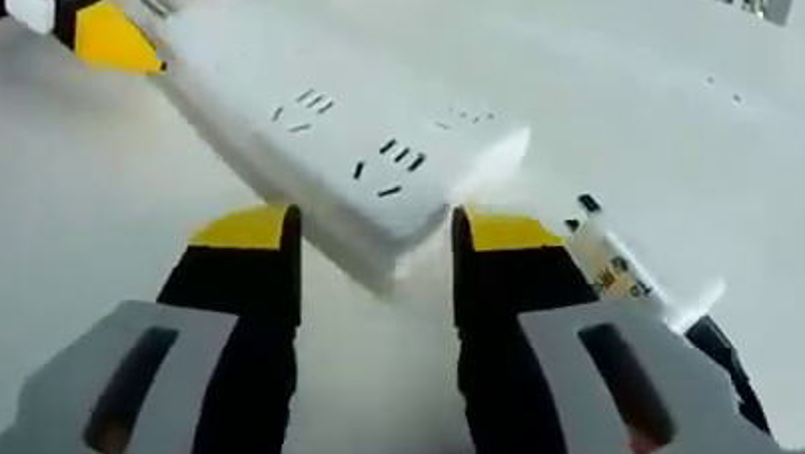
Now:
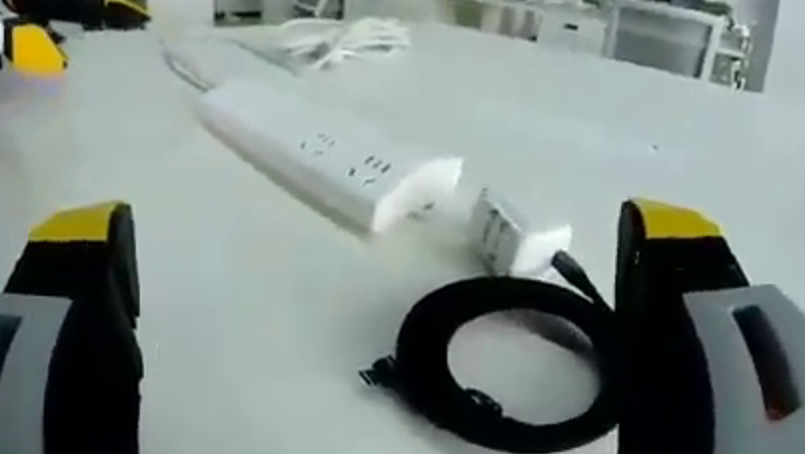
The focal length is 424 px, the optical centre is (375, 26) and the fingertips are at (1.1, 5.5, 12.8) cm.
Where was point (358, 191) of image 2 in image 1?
[371, 207]
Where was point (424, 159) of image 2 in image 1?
[478, 142]
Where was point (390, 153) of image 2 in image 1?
[420, 131]
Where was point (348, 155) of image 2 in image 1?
[354, 136]
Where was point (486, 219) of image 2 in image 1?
[606, 265]
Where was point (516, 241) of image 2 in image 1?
[661, 312]
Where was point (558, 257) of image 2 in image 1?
[701, 327]
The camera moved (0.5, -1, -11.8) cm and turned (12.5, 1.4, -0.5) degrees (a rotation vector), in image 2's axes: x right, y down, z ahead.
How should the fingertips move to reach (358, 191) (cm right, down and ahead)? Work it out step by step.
Match in image 1: (371, 207)
Lens distortion: small
With the camera's turn undone = (371, 207) rotated by (-12.5, -1.4, 0.5) degrees = (357, 330)
Shift in y = 330 − 191 = 139 px
Pixels from centre = 330 − 26 = 304 px
Depth = (focal length × move down − pixels from centre × move ahead) / shift = (424 × (-1) − 304 × (-11.8)) / 139 = (-424 − (-3587.2)) / 139 = 3163.2 / 139 = 22.8 cm
Right of the camera ≈ -1.0 cm
Down from the camera ≈ 9.4 cm
From the fingertips = (right, down, depth) − fingertips = (-1.0, 9.4, 22.8) − (1.1, 5.5, 12.8) = (-2.1, 3.9, 10.0) cm
Between the fingers? no
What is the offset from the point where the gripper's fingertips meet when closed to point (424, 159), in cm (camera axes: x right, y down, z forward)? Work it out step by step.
Match in image 1: (478, 142)
Lens distortion: small
With the camera's turn undone = (478, 142) rotated by (-12.5, -1.4, 0.5) degrees = (474, 249)
Shift in y = 249 − 159 = 90 px
Pixels from centre = 249 − 26 = 223 px
Depth = (focal length × move down − pixels from centre × move ahead) / shift = (424 × (-1) − 223 × (-11.8)) / 90 = (-424 − (-2631.4)) / 90 = 2207.4 / 90 = 24.5 cm
Right of the camera ≈ 2.9 cm
Down from the camera ≈ 8.0 cm
From the fingertips = (right, down, depth) − fingertips = (2.9, 8.0, 24.5) − (1.1, 5.5, 12.8) = (1.8, 2.5, 11.7) cm
Between the fingers? no
